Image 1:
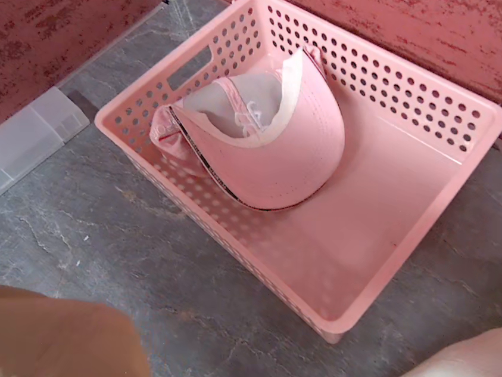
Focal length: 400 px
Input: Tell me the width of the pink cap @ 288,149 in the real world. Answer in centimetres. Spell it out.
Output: Sixteen centimetres
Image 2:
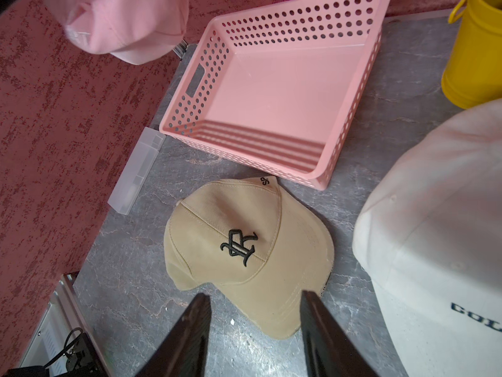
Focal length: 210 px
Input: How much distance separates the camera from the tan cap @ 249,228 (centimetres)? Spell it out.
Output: Twenty-eight centimetres
